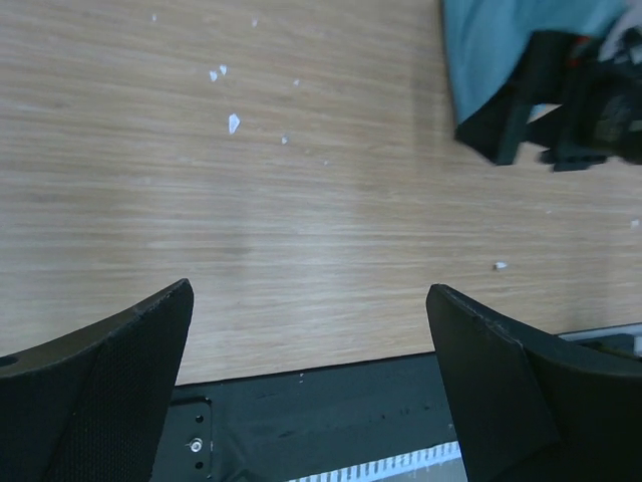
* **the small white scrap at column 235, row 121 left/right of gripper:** Left
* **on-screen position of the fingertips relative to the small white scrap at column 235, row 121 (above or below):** Below
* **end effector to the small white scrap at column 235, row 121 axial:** 21 centimetres
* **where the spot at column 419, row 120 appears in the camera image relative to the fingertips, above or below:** Above
